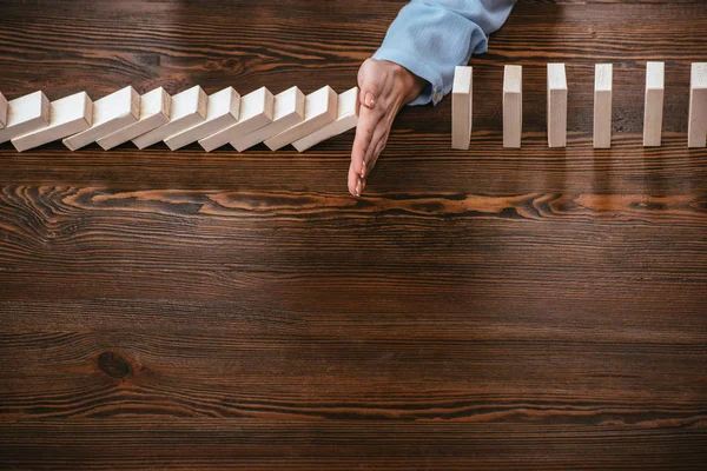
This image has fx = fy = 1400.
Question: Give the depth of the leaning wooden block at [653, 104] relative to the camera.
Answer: 117.6cm

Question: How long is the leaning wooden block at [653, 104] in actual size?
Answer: 7.0cm

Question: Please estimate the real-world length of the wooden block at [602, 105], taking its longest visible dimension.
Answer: 7.0cm

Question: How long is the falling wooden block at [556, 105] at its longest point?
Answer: 7.0cm

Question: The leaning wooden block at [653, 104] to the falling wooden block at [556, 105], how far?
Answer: 8.0cm

